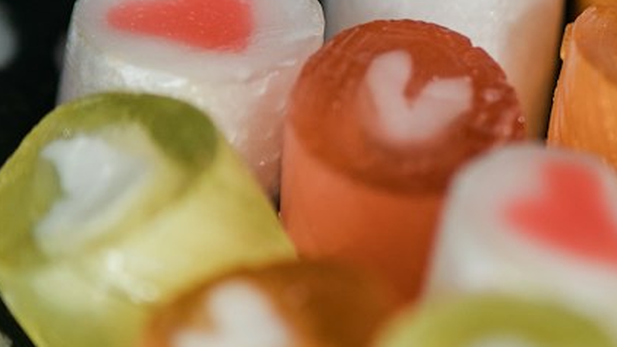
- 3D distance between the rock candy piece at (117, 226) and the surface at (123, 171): 4 mm
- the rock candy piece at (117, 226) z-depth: 158 mm
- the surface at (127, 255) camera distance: 158 mm
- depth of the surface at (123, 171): 160 mm
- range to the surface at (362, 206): 161 mm
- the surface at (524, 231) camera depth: 154 mm
